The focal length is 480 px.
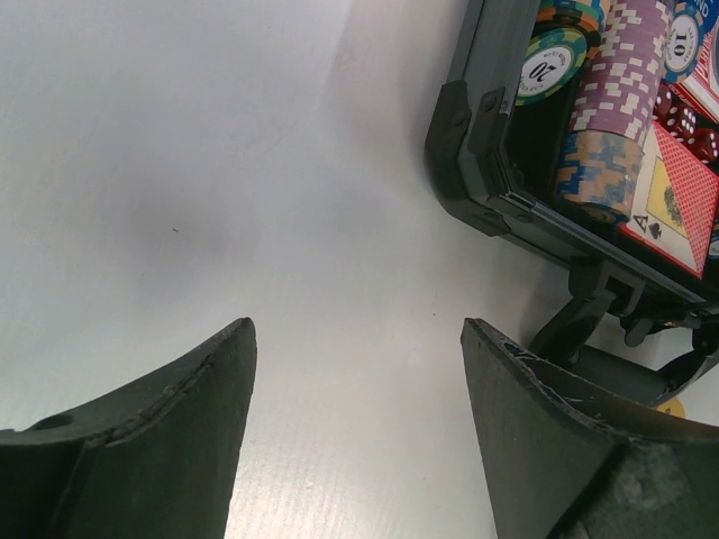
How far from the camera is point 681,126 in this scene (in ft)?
0.88

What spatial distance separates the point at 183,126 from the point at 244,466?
123mm

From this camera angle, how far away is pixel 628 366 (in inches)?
10.42

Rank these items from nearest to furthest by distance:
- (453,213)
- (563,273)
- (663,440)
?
(663,440) → (453,213) → (563,273)

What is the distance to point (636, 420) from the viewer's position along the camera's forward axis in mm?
70

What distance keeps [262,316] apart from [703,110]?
11.26 inches

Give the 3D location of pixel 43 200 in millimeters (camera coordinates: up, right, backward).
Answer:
(20, -94, -143)

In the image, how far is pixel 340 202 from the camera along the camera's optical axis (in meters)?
0.19

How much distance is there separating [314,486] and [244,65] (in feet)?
0.53

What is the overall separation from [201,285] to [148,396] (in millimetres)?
84

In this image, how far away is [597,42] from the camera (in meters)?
0.20

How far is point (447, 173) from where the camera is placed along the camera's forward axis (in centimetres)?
18.5

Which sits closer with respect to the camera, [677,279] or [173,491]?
[173,491]

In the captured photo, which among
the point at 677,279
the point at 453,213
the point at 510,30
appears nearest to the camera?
the point at 510,30

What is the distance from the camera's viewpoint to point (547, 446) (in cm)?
8.0

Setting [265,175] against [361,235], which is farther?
[361,235]

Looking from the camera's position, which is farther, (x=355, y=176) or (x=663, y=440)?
(x=355, y=176)

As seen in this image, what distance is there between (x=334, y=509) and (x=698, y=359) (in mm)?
228

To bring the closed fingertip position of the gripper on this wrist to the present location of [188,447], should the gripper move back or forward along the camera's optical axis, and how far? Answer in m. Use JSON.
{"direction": "back", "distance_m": 0.058}

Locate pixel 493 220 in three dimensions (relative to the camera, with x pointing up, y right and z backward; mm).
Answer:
(20, 55, -198)

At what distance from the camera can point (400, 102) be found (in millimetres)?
204

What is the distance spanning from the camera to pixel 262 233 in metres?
0.18

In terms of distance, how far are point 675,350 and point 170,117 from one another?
338mm

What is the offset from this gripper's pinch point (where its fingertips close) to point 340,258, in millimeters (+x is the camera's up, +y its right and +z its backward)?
(23, -7, -44)

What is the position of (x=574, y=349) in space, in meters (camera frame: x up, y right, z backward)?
(-0.039, 0.105, -0.233)

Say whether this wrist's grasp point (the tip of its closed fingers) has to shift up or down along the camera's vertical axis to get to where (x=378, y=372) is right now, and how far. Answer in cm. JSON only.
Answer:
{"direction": "down", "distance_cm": 2.5}

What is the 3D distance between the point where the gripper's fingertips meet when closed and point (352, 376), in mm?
56
